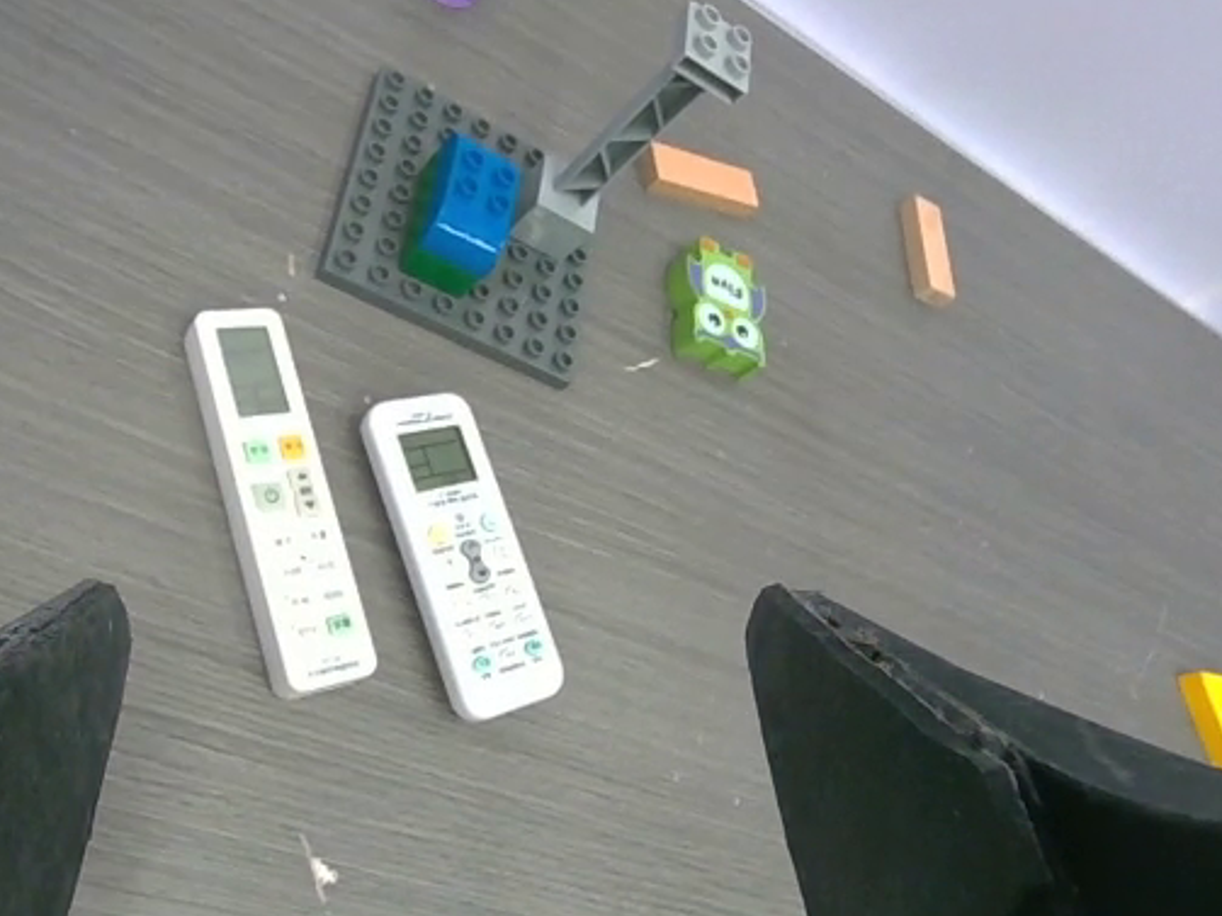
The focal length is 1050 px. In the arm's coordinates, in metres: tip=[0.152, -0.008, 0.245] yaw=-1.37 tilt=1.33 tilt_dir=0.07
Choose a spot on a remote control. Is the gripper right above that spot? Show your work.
Remote control: pixel (285, 540)
Where the gripper would land: (110, 805)
Offset right in the image ≈ 0.044 m
Offset up in the image ≈ 0.093 m
Image right, in the arm's axes = (cos(yaw), sin(yaw)) = (cos(-1.37), sin(-1.37)) = (0.199, -0.980)
Image up, in the arm's axes = (-sin(yaw), cos(yaw)) = (0.980, 0.199)
Move = offset right × image right + offset up × image up = 0.044 × (0.199, -0.980) + 0.093 × (0.980, 0.199) = (0.100, -0.025) m
Target = tip + move = (0.152, -0.008) + (0.100, -0.025) = (0.252, -0.033) m
Length of the move = √(0.100² + (-0.025)²) = 0.103 m
Lined up (within 0.02 m)? 0.103 ≥ 0.02, so no
